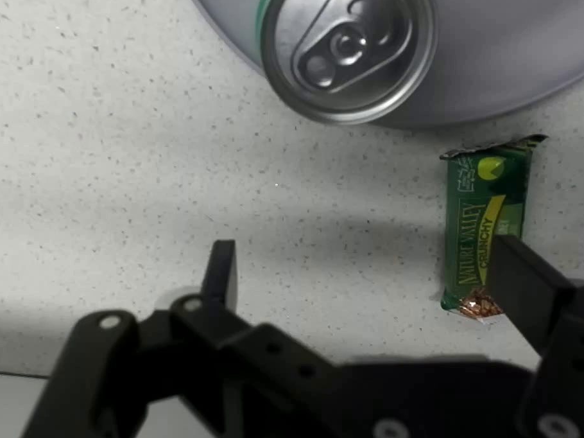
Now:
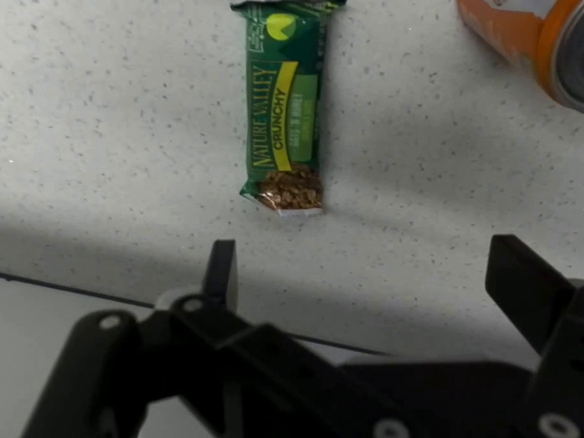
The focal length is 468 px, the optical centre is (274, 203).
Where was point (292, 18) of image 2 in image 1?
[500, 160]
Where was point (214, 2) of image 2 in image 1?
[417, 152]
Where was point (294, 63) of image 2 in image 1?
[502, 196]
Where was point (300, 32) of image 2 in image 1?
[508, 170]
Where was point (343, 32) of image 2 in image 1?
[536, 158]
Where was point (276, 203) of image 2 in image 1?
[477, 312]
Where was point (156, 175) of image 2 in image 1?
[354, 296]
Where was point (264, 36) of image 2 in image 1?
[474, 179]
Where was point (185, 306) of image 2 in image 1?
on the gripper
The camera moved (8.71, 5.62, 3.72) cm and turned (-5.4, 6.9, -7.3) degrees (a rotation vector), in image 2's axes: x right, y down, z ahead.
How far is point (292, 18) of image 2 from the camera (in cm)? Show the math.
In image 1: (500, 160)
Lens distortion: small
Corrected for the turn = (500, 160) rotated by (5.4, -6.9, 7.3) degrees = (442, 143)
Parallax in x = 442 − 292 = 150 px
Pixels from centre = 442 − 274 = 168 px
Depth = (focal length × move right − pixels from centre × move ahead) / parallax = (468 × 8.71 − 168 × 3.72) / 150 = (4076.28 − 624.96) / 150 = 3451.32 / 150 = 23.0 cm
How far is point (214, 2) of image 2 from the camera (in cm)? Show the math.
In image 1: (417, 152)
Lens distortion: small
Corrected for the turn = (417, 152) rotated by (5.4, -6.9, 7.3) degrees = (367, 124)
Parallax in x = 367 − 214 = 153 px
Pixels from centre = 367 − 274 = 93 px
Depth = (focal length × move right − pixels from centre × move ahead) / parallax = (468 × 8.71 − 93 × 3.72) / 153 = (4076.28 − 345.96) / 153 = 3730.32 / 153 = 24.4 cm
